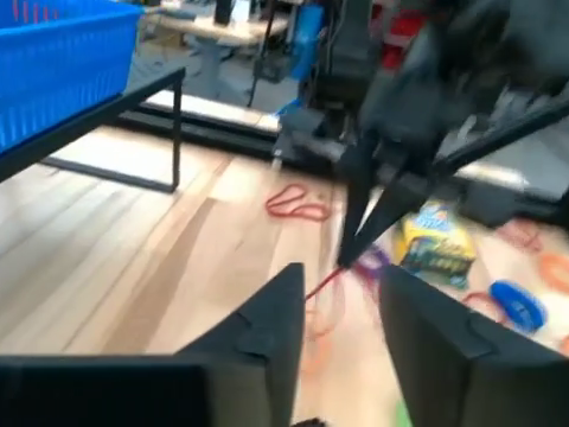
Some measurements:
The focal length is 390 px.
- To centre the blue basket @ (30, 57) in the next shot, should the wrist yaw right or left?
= left
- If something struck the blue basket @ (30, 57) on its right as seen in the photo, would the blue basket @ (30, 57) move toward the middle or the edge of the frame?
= the edge
